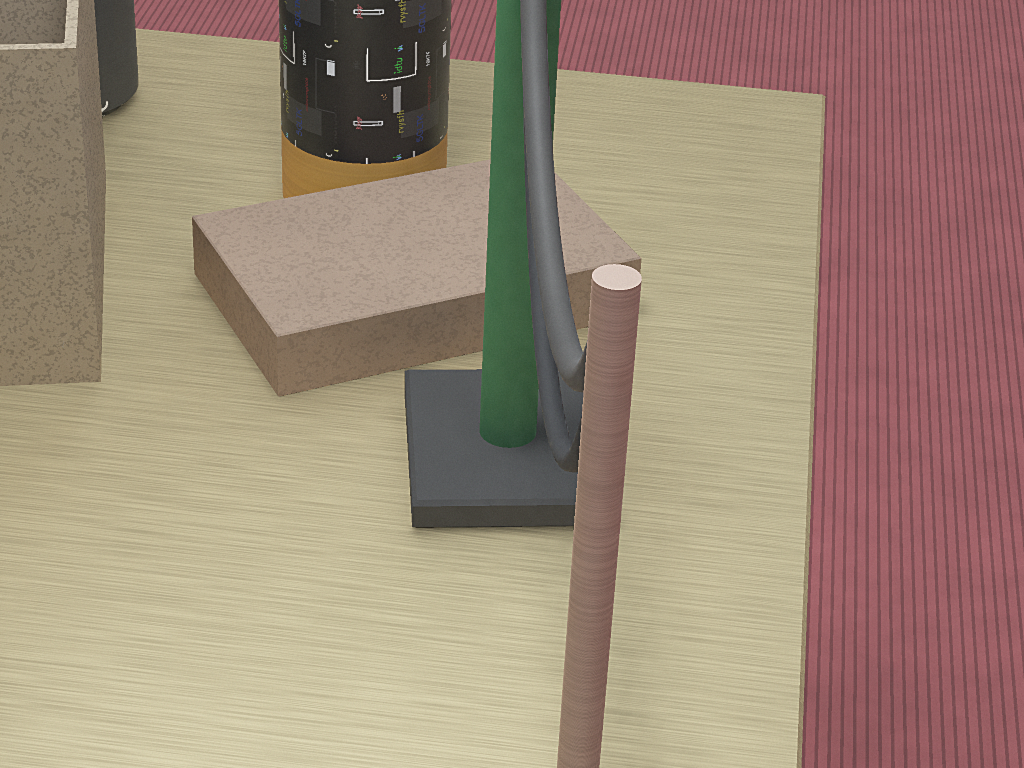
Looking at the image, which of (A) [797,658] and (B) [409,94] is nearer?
(A) [797,658]

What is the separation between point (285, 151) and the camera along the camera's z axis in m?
1.16

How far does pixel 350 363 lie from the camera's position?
1032 millimetres

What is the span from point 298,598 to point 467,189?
0.974 feet

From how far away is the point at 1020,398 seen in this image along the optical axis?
2.44 metres

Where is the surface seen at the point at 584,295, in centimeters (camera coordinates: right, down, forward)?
(3.5, -4.3, 107.4)

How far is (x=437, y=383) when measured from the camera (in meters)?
1.01

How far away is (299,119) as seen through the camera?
113.4cm

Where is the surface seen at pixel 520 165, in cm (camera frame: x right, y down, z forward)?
(0.3, -8.8, 89.5)

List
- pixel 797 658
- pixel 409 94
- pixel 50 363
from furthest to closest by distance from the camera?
pixel 409 94
pixel 50 363
pixel 797 658

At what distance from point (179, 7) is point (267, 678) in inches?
96.97

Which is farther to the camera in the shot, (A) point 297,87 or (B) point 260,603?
(A) point 297,87

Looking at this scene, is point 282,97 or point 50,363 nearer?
point 50,363

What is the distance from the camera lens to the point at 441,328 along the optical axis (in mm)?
1045

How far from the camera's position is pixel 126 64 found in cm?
124.4

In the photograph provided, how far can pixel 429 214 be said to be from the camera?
1.10m

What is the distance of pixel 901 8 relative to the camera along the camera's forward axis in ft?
10.85

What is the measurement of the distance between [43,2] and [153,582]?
0.36 metres

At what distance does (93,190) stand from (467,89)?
1.057 ft

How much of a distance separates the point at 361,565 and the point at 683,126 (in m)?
0.44

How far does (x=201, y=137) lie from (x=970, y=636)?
1124mm

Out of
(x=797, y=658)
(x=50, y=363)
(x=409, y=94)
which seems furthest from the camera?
(x=409, y=94)

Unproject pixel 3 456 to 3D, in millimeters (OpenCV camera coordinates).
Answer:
(-225, 32, 977)
